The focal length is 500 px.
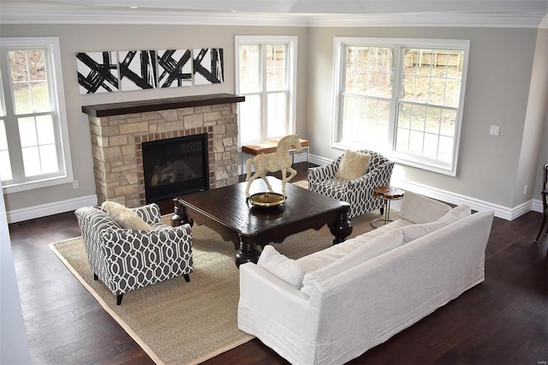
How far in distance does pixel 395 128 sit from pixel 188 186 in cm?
343

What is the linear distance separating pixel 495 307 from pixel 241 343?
2.40m

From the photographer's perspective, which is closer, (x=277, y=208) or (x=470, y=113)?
(x=277, y=208)

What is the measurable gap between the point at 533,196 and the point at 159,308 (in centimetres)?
550

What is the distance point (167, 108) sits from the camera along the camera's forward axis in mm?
7148

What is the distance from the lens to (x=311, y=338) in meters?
3.55

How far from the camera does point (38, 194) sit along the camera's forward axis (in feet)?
22.3

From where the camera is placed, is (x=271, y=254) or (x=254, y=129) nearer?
(x=271, y=254)

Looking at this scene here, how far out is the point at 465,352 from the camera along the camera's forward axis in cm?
398

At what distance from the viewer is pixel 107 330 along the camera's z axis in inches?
168

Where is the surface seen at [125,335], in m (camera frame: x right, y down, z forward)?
(-1.25, 1.28, 4.19)

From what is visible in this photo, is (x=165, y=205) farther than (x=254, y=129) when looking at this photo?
No

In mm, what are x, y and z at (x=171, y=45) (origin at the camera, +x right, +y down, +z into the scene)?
(-1524, -2034, 7438)

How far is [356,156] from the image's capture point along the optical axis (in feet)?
22.9

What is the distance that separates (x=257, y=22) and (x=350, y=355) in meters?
5.96

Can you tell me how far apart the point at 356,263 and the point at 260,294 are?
2.57 feet

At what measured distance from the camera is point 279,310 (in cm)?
376

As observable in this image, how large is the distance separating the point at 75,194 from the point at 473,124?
5.68m

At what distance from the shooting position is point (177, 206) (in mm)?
5906

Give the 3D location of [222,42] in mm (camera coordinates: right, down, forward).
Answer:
(-825, -2230, 7953)

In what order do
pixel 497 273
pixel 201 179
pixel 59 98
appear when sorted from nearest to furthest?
pixel 497 273 < pixel 59 98 < pixel 201 179

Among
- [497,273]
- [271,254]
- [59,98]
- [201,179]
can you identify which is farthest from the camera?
[201,179]

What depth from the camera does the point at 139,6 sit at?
17.3 ft
